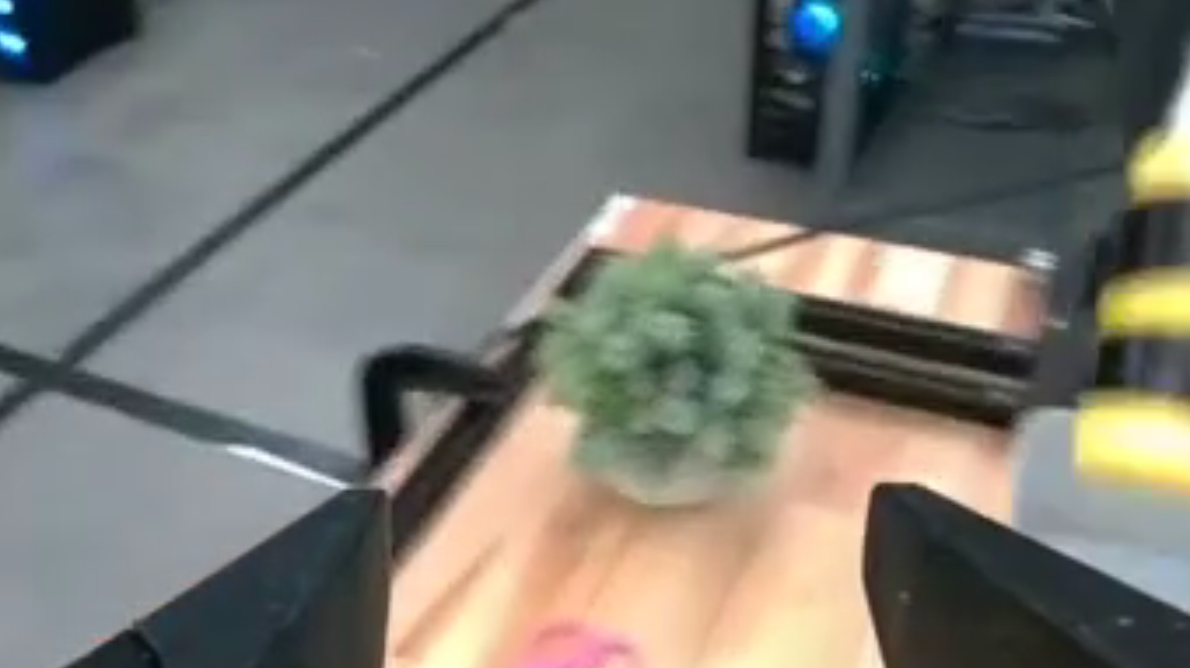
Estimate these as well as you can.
Give your best guess for how wide the spiky green plant located at <680, 361> is. Give it in mm. Reply in plain English.
The spiky green plant located at <680, 361> measures 138mm across.
Report the point-to-point distance between the yellow bottle located at <1184, 264> and the spiky green plant located at <680, 361>. Give it in mm. Reply in plain English.
A straight line from the yellow bottle located at <1184, 264> to the spiky green plant located at <680, 361> would be 346mm long.
the depth at the yellow bottle located at <1184, 264>? Give it in mm. Reply in plain English.
Judging by eye, the yellow bottle located at <1184, 264> is 236mm from the camera.
